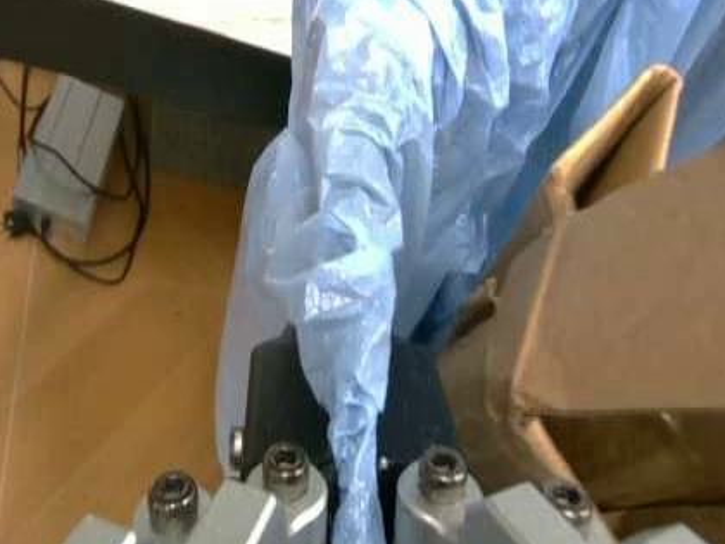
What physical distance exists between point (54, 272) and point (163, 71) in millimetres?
850

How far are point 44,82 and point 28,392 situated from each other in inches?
20.29

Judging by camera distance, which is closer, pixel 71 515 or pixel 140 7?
pixel 140 7

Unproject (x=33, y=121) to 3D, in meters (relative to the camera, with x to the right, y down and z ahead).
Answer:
(-0.633, -0.219, 1.025)

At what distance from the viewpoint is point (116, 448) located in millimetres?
855

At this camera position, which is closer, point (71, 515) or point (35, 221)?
point (71, 515)

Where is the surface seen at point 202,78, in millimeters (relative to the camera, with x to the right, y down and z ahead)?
(-65, -58, 225)

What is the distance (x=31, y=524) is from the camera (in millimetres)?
750

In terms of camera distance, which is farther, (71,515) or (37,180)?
(37,180)

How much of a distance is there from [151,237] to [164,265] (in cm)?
5.3

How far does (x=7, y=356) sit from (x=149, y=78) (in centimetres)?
79.8

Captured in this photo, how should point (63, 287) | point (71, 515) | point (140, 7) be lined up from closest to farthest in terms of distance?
point (140, 7) < point (71, 515) < point (63, 287)

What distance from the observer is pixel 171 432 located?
2.979ft

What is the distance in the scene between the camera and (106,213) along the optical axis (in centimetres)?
102.7

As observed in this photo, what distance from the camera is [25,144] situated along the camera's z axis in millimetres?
1006

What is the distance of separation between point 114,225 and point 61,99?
8.43 inches

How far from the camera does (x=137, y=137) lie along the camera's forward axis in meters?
1.13

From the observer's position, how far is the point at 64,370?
868 mm

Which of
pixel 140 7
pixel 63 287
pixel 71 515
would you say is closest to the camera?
pixel 140 7

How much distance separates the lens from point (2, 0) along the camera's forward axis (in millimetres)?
191

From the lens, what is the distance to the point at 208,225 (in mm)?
1124

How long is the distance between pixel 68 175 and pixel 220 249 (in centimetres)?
30.2

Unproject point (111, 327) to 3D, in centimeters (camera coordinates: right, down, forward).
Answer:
(-44.1, 7.2, 93.8)
